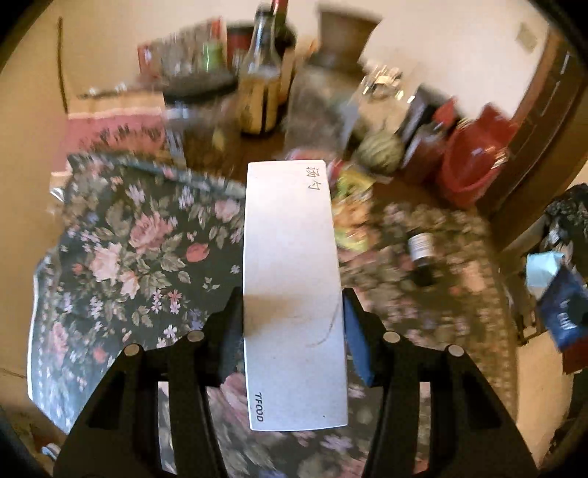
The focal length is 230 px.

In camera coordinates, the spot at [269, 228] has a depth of 0.12 metres.
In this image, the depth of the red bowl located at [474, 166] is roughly 0.25 metres.
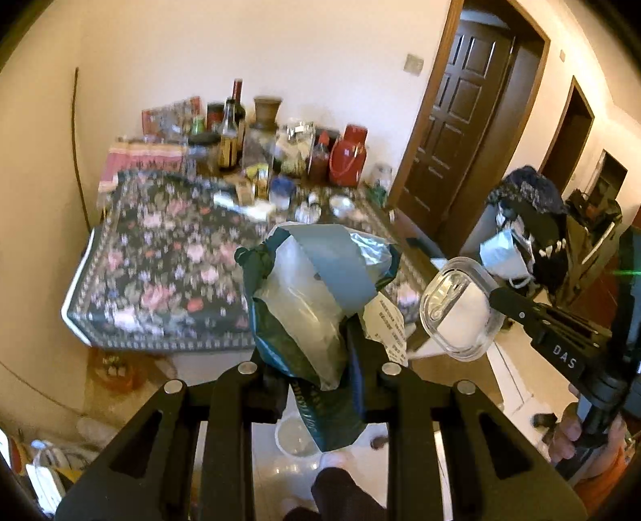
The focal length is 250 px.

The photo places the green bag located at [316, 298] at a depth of 0.09 metres.
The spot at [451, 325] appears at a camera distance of 0.17 metres.
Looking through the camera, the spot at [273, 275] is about 0.10 metres away.
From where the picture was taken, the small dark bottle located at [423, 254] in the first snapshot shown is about 0.25 metres away.
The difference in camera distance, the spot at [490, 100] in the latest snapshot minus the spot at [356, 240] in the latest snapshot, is 1.04 metres.
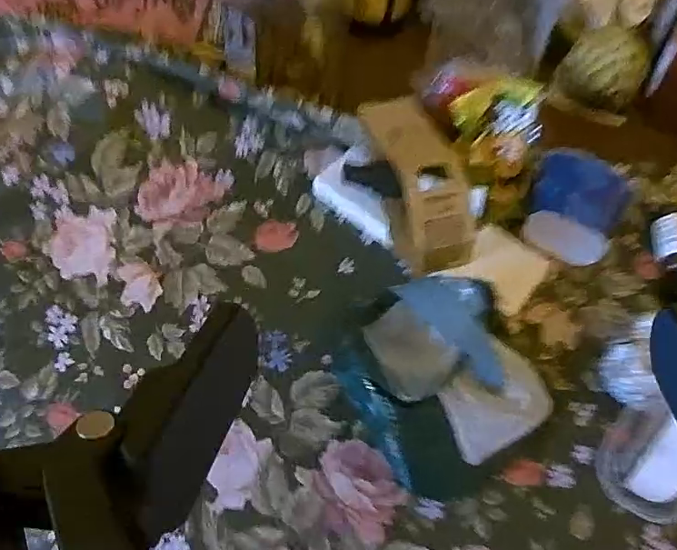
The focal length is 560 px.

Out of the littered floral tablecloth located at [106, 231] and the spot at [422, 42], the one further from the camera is the spot at [422, 42].
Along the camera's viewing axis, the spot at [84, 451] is 0.08 metres out.
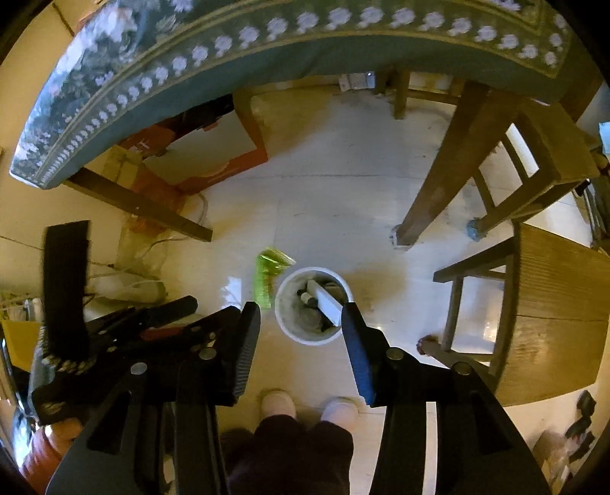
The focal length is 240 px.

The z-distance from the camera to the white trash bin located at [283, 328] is 0.52 metres.
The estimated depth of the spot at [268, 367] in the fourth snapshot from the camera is 0.68 metres.
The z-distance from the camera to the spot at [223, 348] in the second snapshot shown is 0.42 metres.
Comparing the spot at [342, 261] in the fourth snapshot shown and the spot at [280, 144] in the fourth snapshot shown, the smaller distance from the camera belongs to the spot at [342, 261] in the fourth snapshot shown.
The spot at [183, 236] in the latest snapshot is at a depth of 0.85 metres.
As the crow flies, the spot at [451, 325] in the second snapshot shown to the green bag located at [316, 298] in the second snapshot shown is 0.14 metres.
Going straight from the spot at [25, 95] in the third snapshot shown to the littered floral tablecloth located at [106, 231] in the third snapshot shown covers 0.12 metres.
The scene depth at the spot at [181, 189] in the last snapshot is 0.83 metres.
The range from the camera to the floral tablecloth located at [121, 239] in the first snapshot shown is 0.23 metres.
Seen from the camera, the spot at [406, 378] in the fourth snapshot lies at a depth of 0.06 metres.
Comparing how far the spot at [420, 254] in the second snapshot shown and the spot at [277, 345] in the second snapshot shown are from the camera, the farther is the spot at [420, 254] in the second snapshot shown.
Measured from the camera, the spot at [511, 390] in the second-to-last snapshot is 0.28 metres away.
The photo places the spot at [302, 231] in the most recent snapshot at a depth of 0.75 metres.
